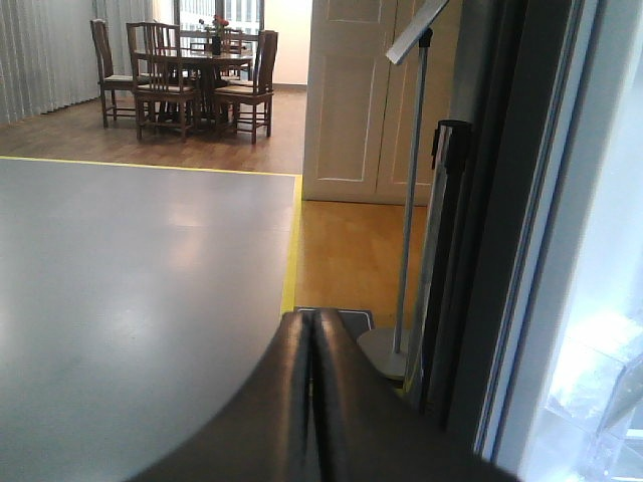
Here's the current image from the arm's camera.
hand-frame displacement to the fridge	right: 22cm, down: 25cm and forward: 29cm
